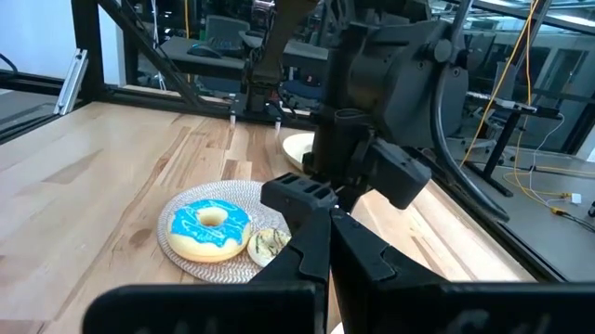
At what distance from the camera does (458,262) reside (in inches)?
15.17

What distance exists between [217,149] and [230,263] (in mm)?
297

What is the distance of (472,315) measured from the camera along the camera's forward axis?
3.6 centimetres

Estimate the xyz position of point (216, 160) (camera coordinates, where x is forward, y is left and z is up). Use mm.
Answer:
(519, 148, 12)

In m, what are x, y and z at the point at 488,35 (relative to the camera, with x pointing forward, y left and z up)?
(3.558, -2.217, 1.576)

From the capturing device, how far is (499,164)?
3516 mm

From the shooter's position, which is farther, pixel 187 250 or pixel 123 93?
pixel 123 93

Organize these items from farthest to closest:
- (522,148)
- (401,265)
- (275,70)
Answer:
(522,148)
(275,70)
(401,265)

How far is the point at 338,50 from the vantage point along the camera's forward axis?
0.227m

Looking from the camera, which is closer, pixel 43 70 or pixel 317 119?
pixel 317 119

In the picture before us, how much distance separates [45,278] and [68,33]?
3.057 m

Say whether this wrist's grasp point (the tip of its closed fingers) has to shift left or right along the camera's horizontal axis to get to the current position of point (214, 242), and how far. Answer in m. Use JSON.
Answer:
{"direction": "left", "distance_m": 0.095}

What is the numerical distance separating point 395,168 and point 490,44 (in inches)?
166.90

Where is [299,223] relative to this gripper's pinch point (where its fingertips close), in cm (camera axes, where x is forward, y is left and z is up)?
(12.2, 1.2, -2.4)

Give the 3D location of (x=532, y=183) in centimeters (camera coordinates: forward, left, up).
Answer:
(318.2, -244.8, -16.4)

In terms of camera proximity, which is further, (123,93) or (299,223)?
(123,93)

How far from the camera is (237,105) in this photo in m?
0.751

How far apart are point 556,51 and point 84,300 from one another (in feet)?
16.494

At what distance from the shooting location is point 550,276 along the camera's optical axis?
0.367m

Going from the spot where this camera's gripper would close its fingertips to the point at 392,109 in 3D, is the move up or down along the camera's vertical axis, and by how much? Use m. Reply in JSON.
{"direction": "up", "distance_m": 0.055}

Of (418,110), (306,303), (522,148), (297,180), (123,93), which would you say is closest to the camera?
(306,303)

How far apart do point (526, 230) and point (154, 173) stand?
8.961 ft

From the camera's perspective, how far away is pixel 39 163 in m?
0.412

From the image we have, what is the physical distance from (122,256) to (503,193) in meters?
3.333

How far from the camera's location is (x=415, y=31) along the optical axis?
0.606 ft

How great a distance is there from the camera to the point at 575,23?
3566mm

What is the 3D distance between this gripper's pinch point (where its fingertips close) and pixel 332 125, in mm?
160
